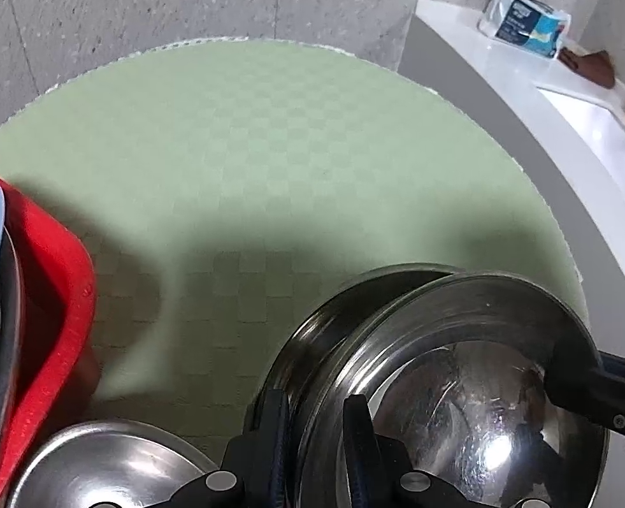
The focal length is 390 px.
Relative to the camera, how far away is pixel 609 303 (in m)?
0.550

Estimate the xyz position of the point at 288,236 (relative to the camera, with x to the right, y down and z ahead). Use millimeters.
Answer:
(-19, -13, 311)

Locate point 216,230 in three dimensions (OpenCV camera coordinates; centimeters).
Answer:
(-7.5, -1.9, 30.8)

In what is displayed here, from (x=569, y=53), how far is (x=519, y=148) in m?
0.664

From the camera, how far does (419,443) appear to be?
131 millimetres

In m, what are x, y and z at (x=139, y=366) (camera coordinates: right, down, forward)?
(-0.116, 0.073, 0.241)

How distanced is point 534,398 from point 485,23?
1.218 meters

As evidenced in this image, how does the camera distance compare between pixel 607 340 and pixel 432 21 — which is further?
pixel 432 21

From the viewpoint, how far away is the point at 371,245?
1.029ft

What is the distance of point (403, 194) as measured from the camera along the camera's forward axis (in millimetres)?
341

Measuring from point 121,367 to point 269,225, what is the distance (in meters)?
0.155

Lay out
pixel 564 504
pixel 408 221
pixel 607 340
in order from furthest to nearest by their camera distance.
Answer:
pixel 607 340
pixel 408 221
pixel 564 504

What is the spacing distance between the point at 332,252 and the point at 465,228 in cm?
12.2

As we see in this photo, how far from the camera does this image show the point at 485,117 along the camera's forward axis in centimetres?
82.5

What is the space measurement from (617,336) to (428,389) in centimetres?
63.5

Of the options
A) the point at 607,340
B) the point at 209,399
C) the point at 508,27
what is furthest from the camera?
the point at 508,27

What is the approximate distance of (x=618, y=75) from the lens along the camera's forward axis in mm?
1035

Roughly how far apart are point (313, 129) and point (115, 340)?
254 mm

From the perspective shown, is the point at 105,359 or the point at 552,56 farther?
the point at 552,56

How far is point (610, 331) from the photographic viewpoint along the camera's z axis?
549mm

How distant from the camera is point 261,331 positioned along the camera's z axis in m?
0.266

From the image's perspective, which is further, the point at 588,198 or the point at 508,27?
the point at 508,27

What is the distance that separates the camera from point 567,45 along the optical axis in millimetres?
1081
